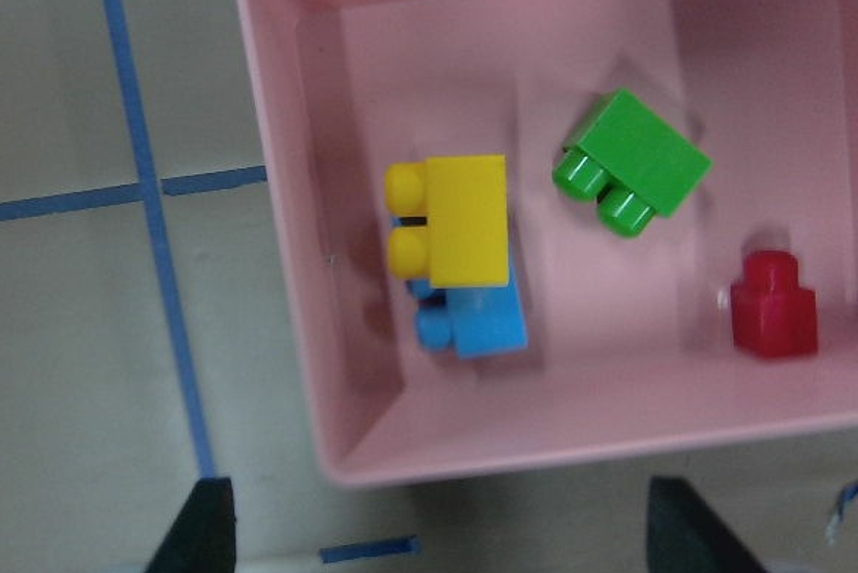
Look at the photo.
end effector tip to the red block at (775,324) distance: 11.1 in
